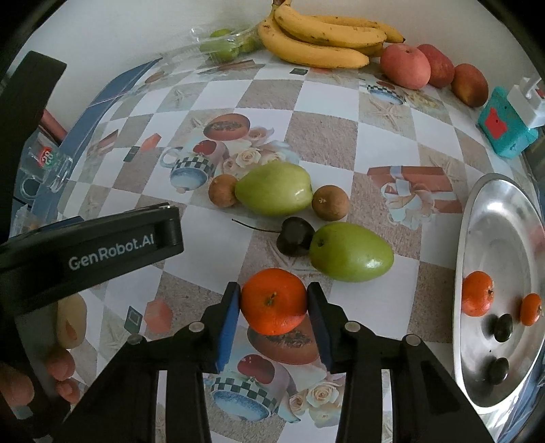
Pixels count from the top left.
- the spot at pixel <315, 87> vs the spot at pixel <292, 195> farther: the spot at pixel <315, 87>
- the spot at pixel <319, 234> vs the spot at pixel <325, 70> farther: the spot at pixel <325, 70>
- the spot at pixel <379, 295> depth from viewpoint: 0.130 metres
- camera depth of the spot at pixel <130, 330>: 0.144 metres
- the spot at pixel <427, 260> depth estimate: 0.130 metres
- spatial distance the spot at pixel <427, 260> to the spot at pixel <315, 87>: 0.215 metres
